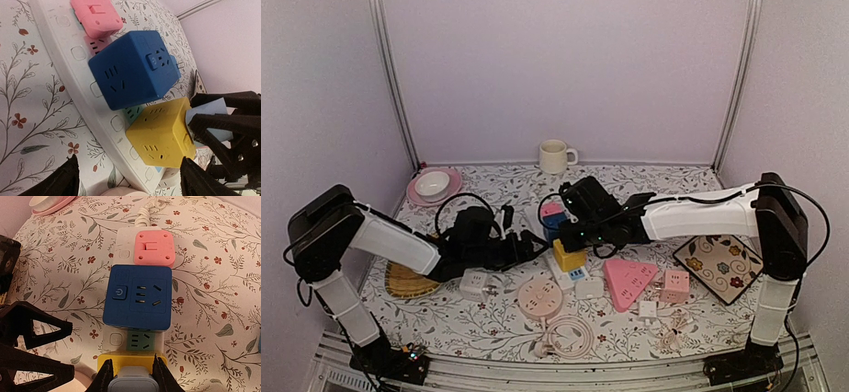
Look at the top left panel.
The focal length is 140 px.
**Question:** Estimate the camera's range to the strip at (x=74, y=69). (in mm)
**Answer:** 123 millimetres.

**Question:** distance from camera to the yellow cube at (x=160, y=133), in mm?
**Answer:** 122 millimetres.

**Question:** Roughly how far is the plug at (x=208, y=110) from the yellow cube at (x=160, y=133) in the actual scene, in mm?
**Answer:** 50 millimetres.

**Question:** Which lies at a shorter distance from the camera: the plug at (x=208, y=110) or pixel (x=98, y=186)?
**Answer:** The plug at (x=208, y=110).

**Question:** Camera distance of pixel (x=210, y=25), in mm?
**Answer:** 585 millimetres.

